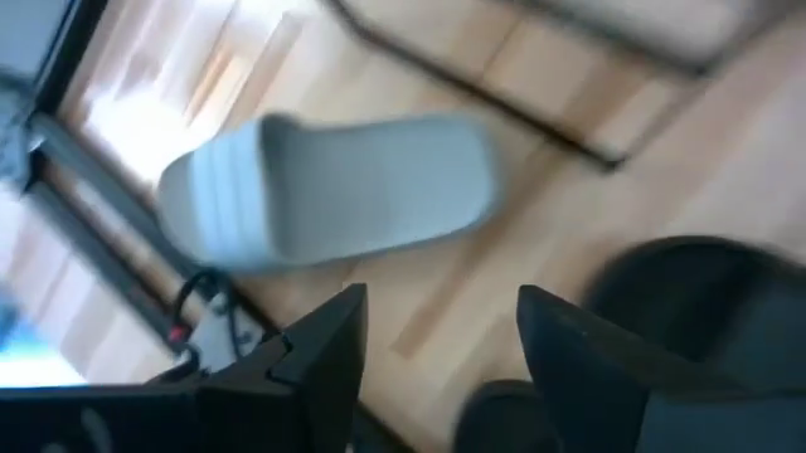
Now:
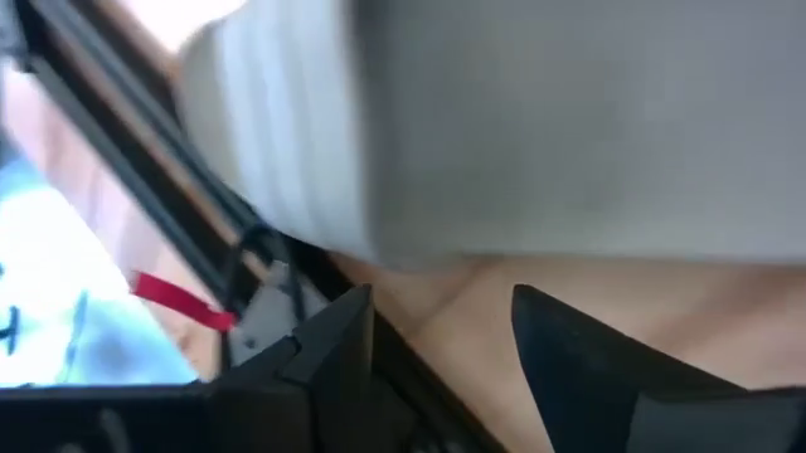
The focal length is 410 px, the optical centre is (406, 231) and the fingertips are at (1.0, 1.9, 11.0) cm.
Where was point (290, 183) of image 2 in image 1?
[229, 226]
